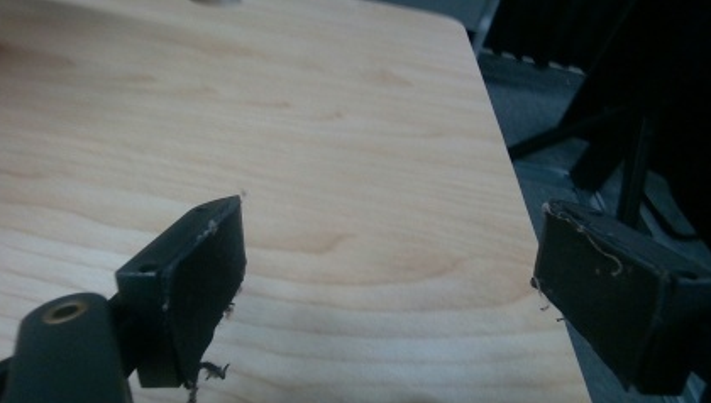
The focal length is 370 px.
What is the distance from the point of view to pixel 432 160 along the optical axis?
0.703 ft

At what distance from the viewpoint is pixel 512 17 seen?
6.036 ft

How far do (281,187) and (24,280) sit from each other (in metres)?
0.100

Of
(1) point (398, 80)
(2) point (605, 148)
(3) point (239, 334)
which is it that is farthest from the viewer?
(2) point (605, 148)

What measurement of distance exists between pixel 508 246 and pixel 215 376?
0.444 ft

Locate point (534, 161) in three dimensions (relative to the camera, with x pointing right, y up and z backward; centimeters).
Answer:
(74.5, 16.6, -153.5)

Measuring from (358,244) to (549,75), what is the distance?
99.13 inches

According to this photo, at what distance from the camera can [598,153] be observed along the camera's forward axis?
54.62 inches

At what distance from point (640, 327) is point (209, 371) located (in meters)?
0.111

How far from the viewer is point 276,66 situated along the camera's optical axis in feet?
0.869

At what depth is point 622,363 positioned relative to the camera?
0.230ft

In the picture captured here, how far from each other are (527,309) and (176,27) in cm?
30.6

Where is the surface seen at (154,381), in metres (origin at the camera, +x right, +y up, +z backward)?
(-0.036, -0.033, -0.066)

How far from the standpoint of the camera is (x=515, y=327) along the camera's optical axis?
144 millimetres

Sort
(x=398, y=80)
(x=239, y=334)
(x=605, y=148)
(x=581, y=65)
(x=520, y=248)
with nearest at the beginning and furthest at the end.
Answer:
(x=239, y=334) < (x=520, y=248) < (x=398, y=80) < (x=605, y=148) < (x=581, y=65)

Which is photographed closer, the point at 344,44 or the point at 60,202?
the point at 60,202

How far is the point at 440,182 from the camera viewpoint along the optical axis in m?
0.201

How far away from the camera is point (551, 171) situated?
4.936 feet

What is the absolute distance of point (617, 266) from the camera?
70 millimetres

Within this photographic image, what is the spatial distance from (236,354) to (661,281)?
11.2 centimetres

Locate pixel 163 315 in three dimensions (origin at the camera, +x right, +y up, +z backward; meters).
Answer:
(-0.033, -0.020, -0.062)

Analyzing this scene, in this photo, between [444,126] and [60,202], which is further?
[444,126]

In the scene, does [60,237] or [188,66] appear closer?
[60,237]
